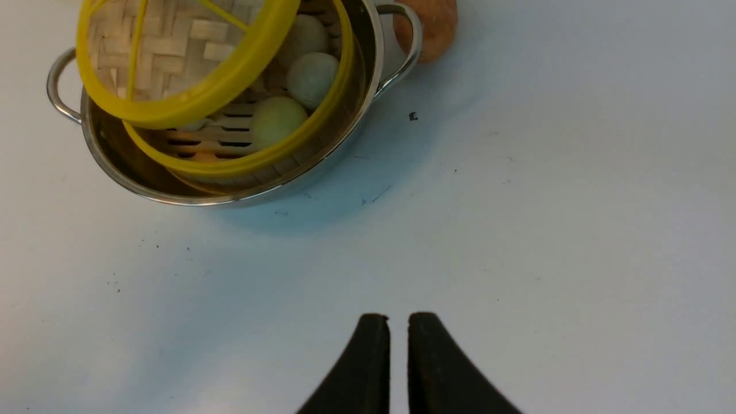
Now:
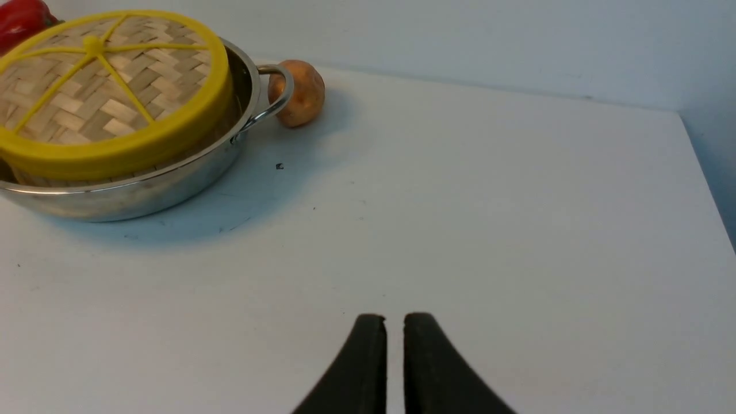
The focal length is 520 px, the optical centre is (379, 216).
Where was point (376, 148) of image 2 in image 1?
[519, 80]
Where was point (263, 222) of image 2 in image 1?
[404, 191]
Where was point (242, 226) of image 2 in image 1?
[383, 196]
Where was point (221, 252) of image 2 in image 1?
[367, 229]
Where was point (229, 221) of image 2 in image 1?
[370, 191]
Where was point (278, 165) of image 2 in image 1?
[411, 115]
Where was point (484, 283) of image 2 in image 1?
[653, 259]
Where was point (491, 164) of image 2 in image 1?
[663, 92]
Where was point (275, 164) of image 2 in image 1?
[408, 114]
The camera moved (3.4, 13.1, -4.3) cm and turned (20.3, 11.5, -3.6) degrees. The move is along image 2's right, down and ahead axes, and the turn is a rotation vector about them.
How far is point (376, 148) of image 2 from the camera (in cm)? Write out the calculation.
In image 1: (519, 80)
Lens distortion: small
Corrected for the turn = (519, 80) rotated by (-20.3, -11.5, 3.6) degrees = (410, 274)
Parallax in y = 274 - 148 = 126 px
Pixels from centre = 274 - 216 = 58 px
Depth = (focal length × move down - pixels from centre × move ahead) / parallax = (520 × 13.1 - 58 × (-4.3)) / 126 = (6812 - (-249.4)) / 126 = 7061.4 / 126 = 56.0 cm
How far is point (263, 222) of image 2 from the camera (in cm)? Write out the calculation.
In image 1: (404, 191)
Lens distortion: small
Corrected for the turn = (404, 191) rotated by (-20.3, -11.5, 3.6) degrees = (292, 380)
Parallax in y = 380 - 222 = 158 px
Pixels from centre = 380 - 216 = 164 px
Depth = (focal length × move down - pixels from centre × move ahead) / parallax = (520 × 13.1 - 164 × (-4.3)) / 158 = (6812 - (-705.2)) / 158 = 7517.2 / 158 = 47.6 cm
